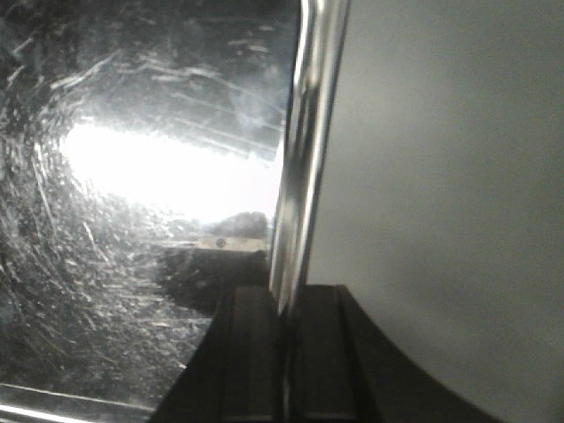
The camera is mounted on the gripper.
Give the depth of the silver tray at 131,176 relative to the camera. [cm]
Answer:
14.6 cm from the camera.
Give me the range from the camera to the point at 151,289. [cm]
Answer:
That's 15.5 cm.
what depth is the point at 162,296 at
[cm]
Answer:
I'd estimate 15.5 cm.
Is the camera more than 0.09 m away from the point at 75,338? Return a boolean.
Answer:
true
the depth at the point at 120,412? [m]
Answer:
Approximately 0.164 m.
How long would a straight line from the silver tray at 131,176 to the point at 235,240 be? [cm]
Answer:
Estimated: 4.0 cm.
